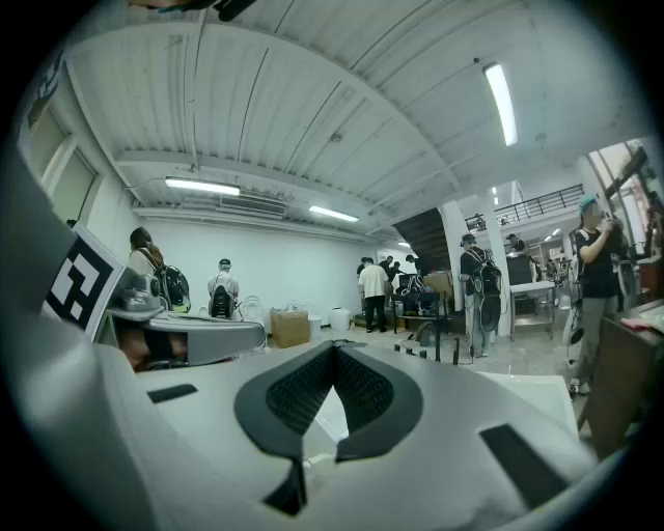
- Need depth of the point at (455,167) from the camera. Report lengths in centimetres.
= 203.5
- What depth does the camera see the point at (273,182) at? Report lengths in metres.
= 2.189
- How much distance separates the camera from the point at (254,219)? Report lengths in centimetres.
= 299.1
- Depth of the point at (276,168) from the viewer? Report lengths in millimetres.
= 2140
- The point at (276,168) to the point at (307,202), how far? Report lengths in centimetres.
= 113.0
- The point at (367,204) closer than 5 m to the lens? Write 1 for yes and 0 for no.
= 1
